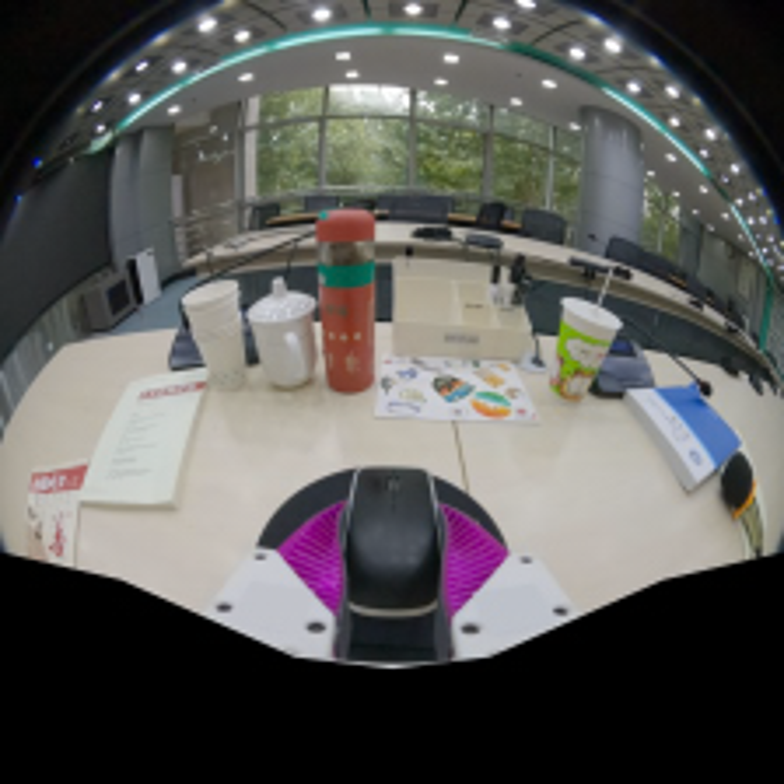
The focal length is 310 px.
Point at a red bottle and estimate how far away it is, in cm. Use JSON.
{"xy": [348, 239], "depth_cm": 28.5}
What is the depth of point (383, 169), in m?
3.780
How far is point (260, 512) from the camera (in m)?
0.249
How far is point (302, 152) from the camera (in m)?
3.469
